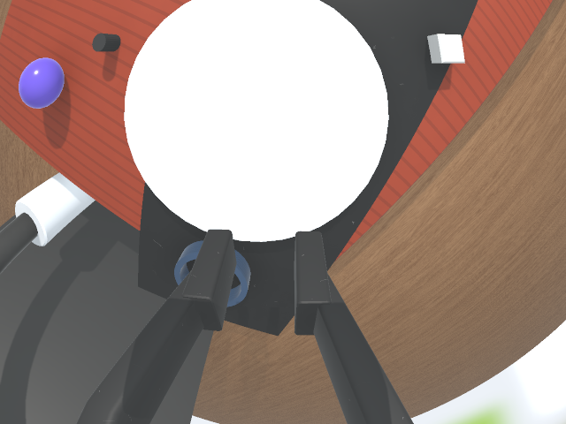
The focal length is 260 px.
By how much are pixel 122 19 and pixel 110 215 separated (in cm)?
60.4

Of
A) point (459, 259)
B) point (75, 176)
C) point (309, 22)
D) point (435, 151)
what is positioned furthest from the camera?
point (459, 259)

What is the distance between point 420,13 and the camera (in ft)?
0.51

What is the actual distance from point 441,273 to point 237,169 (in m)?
1.47

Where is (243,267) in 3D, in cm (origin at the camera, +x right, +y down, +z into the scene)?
(-4.5, 6.3, 28.6)

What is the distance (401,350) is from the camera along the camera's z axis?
5.593ft

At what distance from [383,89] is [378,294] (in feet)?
4.59

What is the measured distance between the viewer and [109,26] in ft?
0.55

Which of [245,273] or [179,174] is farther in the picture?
[245,273]

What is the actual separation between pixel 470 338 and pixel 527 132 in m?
1.82

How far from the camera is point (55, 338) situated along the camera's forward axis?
0.32m

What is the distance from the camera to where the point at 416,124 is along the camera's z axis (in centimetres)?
20.9

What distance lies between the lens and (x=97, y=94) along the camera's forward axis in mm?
203

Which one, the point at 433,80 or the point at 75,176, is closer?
the point at 433,80

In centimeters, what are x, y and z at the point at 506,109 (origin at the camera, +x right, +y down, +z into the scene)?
(101.3, -46.4, 79.4)

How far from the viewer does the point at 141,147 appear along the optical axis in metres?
0.21

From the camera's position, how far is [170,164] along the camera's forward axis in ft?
0.75
